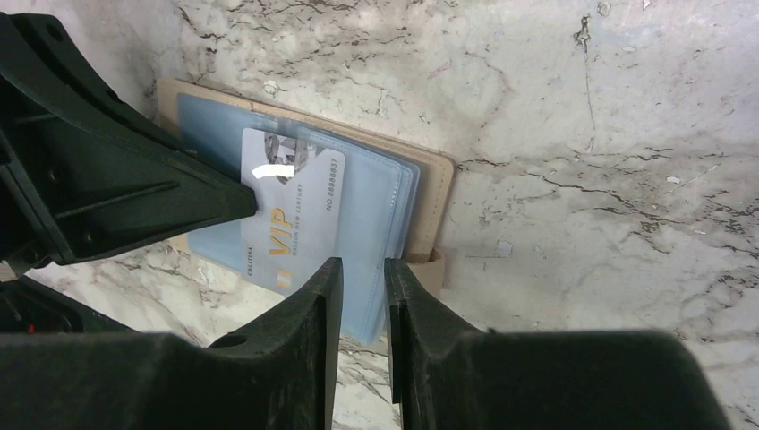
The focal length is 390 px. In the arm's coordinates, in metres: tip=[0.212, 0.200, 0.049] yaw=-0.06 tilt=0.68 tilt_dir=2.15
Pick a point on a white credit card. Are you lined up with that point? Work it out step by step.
White credit card: pixel (291, 169)
Spot straight below the gripper: (389, 243)
Error right in the image ≈ -0.050 m
Error up in the image ≈ 0.028 m
Image right, in the arm's axes = (cos(yaw), sin(yaw)) = (cos(-0.06), sin(-0.06)) = (0.998, -0.060)
Image up, in the arm's axes = (-sin(yaw), cos(yaw)) = (0.060, 0.998)
Move = error right × image right + error up × image up = -0.050 × (0.998, -0.060) + 0.028 × (0.060, 0.998) = (-0.048, 0.031) m
Goal = tip + move = (0.212, 0.200) + (-0.048, 0.031) = (0.164, 0.231) m
Distance to move = √((-0.048)² + 0.031²) = 0.057 m
Lined up (within 0.02 m)? 0.057 ≥ 0.02, so no
